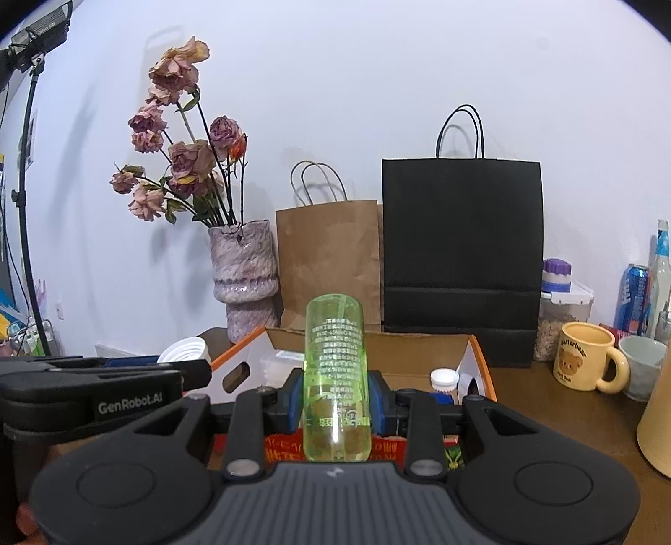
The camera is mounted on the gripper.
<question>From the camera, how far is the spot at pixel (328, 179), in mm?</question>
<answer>579 mm.</answer>
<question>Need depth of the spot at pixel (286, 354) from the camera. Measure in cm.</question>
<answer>40.9 cm.</answer>
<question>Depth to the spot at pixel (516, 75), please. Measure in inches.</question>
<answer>15.8 in.</answer>
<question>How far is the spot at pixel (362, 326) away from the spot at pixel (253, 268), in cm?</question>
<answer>45.1 cm.</answer>
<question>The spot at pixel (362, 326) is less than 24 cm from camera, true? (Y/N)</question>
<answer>Y.</answer>
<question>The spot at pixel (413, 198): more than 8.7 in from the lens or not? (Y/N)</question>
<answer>Y.</answer>
